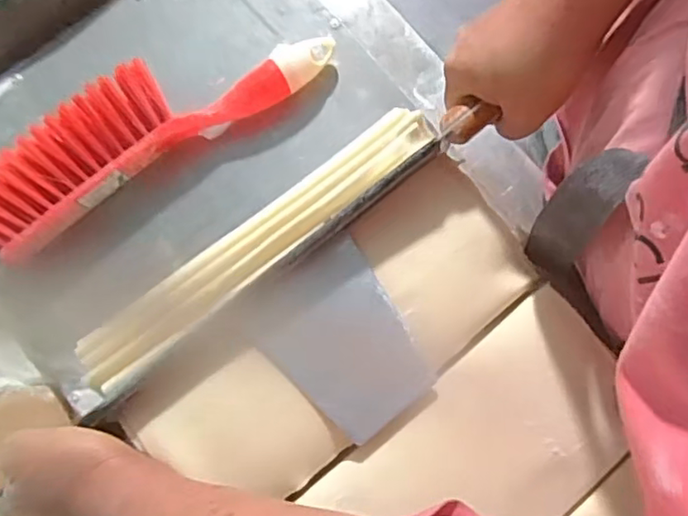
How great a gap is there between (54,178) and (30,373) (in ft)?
0.506

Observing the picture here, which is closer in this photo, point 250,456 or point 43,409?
point 250,456

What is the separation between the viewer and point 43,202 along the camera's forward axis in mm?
445

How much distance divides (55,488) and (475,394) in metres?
0.234

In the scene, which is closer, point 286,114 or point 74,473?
point 74,473

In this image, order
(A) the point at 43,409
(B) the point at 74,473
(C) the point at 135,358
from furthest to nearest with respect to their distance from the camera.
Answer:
(A) the point at 43,409 → (C) the point at 135,358 → (B) the point at 74,473

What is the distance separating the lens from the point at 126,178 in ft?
1.558

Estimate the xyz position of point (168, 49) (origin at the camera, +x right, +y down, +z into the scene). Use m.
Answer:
(-0.139, -0.165, 0.483)

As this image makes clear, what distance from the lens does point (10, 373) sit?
47.8 centimetres

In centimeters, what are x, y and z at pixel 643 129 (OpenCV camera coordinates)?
(14.1, -6.1, 28.9)

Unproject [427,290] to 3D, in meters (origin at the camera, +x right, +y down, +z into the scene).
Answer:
(0.050, 0.020, 0.368)

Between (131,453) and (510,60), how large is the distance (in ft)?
0.970

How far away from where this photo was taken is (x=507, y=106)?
1.162ft

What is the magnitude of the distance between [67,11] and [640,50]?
446 mm

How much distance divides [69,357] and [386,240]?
263 mm

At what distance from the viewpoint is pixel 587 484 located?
1.152 ft

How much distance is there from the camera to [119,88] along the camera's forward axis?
46.1cm

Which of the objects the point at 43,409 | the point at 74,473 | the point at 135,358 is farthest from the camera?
the point at 43,409

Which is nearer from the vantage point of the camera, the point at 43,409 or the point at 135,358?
the point at 135,358

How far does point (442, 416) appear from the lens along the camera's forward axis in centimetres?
35.8

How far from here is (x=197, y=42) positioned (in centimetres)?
49.0

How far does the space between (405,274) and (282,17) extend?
0.267m

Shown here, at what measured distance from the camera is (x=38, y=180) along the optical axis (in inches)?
17.48
